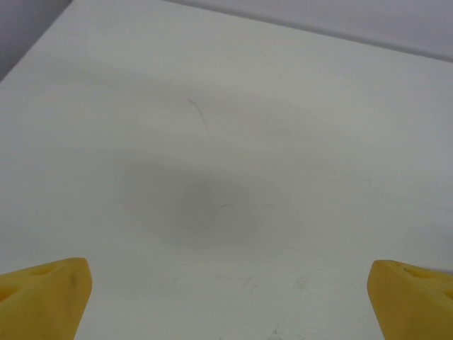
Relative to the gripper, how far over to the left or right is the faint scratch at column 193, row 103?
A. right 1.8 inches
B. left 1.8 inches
B
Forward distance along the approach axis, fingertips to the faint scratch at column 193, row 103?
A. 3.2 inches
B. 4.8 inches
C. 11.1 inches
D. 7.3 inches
C
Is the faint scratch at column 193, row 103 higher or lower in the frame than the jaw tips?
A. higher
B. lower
A
